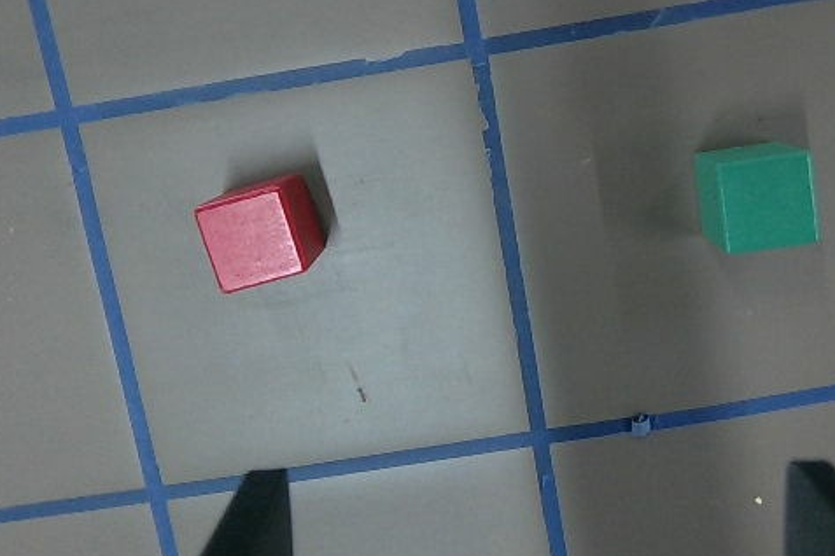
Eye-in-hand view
What's the lateral misalignment of the red block at [263, 233] relative to the jaws? [centimeters]
12.2 centimetres left
Along the gripper's axis, how far is the red block at [263, 233] ahead of the jaws? [centimeters]
about 26.8 centimetres
how far up or down should you move the gripper, in its own frame, to line up on the red block at [263, 233]? [centimeters]
0.5 centimetres up
